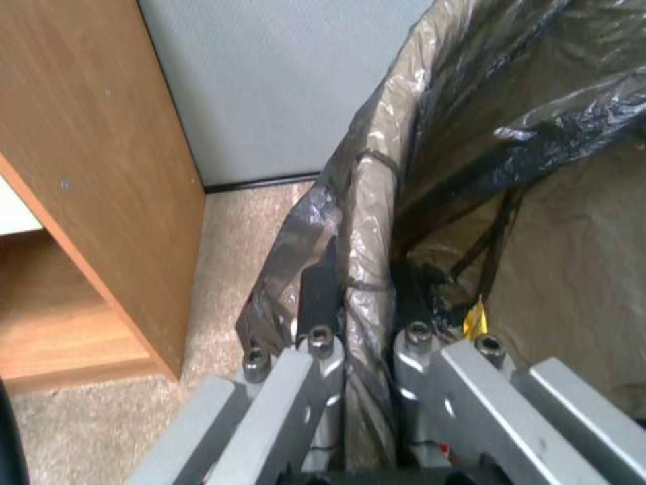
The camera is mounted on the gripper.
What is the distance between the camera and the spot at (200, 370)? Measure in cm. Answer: Approximately 51.9 centimeters.
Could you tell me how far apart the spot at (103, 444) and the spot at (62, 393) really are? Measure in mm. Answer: Approximately 98 millimeters.
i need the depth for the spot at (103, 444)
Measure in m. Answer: Approximately 0.489 meters.
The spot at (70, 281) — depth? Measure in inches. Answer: Approximately 21.3 inches.
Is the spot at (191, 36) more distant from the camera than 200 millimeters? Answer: Yes.
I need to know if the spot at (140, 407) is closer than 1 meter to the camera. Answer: Yes.
